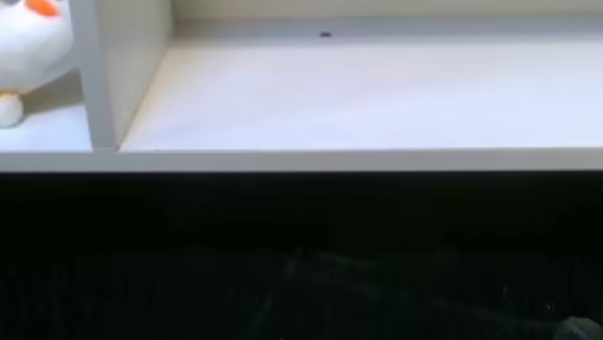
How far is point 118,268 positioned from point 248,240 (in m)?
0.07

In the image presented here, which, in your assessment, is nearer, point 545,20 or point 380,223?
point 380,223

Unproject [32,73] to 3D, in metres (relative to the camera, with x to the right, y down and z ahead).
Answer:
(-0.151, -0.054, 0.345)

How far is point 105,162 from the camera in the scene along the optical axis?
1.093 ft

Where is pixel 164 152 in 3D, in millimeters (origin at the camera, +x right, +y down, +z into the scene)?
(-73, -9, 332)

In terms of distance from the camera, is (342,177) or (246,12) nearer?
(342,177)

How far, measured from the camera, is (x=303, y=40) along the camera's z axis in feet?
1.50

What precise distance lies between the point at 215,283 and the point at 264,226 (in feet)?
0.16

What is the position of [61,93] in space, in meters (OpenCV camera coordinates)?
(-0.146, -0.047, 0.378)

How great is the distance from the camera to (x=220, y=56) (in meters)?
0.44

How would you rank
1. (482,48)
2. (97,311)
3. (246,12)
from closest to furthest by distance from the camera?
1. (97,311)
2. (482,48)
3. (246,12)

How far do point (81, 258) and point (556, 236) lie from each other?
26.2 centimetres

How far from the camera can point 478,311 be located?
328 mm

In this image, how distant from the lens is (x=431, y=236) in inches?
14.51

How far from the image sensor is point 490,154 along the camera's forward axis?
336 millimetres

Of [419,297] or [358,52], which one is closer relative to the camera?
[419,297]

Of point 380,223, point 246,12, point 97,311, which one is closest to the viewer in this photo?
point 97,311

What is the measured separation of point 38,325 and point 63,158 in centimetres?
8.6

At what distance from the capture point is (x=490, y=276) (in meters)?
0.34

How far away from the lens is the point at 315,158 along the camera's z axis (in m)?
0.34

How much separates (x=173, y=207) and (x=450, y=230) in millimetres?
161

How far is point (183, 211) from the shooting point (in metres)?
0.38

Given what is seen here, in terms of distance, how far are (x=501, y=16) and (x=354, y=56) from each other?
0.13 m
